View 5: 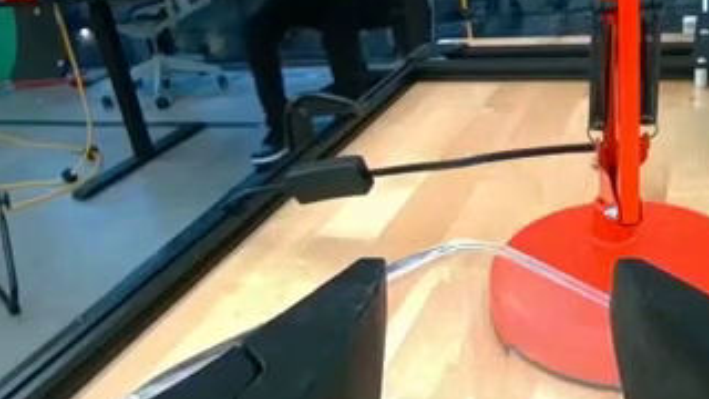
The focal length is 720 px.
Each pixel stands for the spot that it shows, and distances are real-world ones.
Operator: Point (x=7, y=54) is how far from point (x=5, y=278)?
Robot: 1.87 metres
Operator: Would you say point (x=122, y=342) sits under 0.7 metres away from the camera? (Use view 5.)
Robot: Yes
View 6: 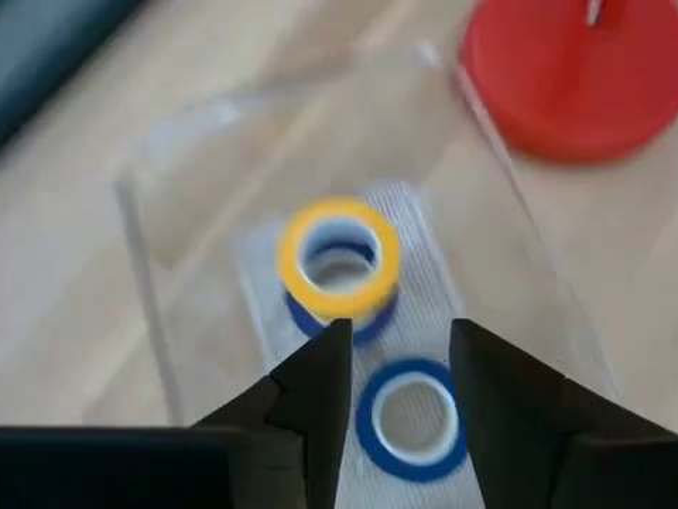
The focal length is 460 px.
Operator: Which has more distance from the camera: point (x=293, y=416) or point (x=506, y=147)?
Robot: Point (x=506, y=147)
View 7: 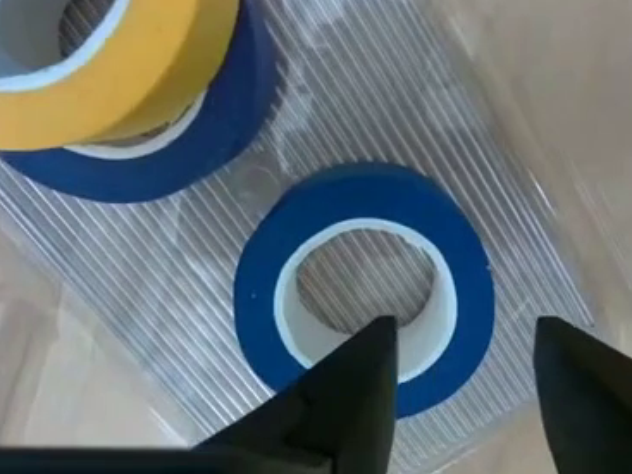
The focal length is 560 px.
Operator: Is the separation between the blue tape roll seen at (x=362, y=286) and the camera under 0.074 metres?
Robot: No
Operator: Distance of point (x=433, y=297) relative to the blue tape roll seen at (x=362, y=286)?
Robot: 0.02 metres
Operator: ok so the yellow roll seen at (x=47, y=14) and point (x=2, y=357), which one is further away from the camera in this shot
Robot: Point (x=2, y=357)
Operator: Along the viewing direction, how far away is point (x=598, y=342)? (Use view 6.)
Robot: 0.27 metres
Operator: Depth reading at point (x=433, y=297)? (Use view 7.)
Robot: 0.16 metres
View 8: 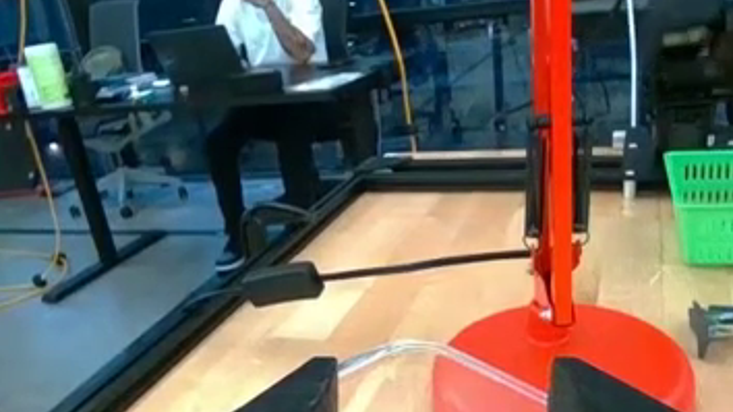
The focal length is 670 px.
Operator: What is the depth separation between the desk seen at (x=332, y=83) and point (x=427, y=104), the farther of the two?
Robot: 1.27 metres
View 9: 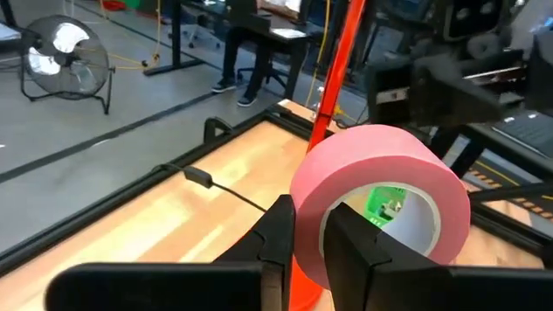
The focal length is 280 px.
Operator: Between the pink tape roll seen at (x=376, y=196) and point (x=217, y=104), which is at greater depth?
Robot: Point (x=217, y=104)
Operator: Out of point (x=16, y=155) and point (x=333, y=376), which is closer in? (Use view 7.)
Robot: Point (x=333, y=376)
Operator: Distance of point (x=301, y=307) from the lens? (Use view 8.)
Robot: 0.57 metres
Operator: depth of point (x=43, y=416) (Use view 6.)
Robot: 0.28 metres
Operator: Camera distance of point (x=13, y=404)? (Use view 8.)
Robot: 2.10 metres
